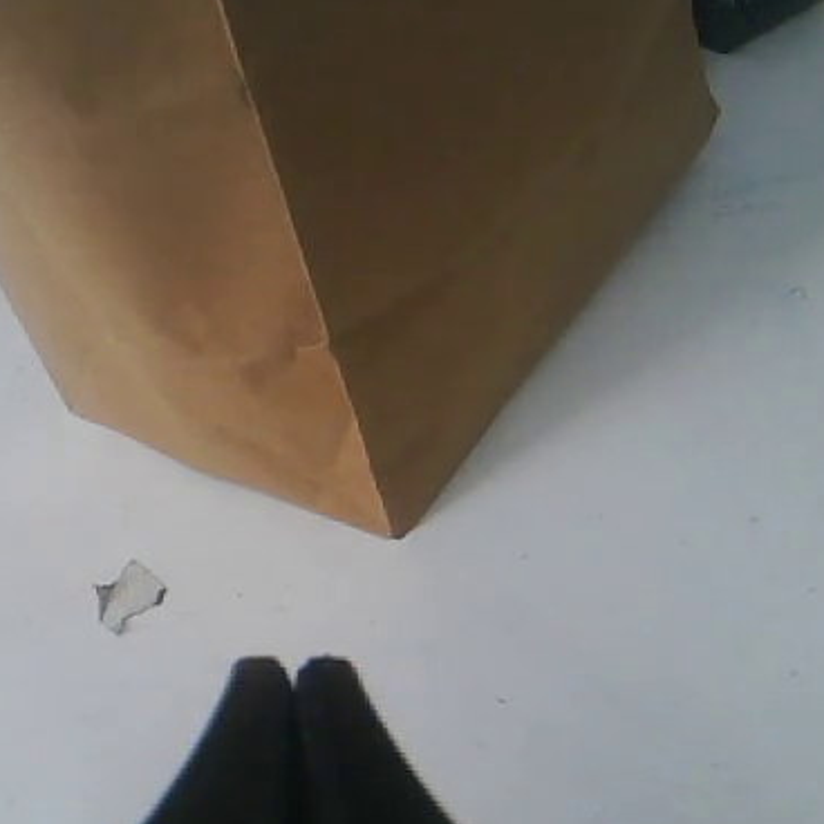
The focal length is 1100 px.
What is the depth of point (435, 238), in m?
0.266
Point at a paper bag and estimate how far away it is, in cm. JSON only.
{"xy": [292, 204], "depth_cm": 22.9}
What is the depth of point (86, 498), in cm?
35.6
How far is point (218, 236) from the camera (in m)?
0.248
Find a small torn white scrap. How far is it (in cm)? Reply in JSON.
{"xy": [137, 590], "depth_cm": 32.2}
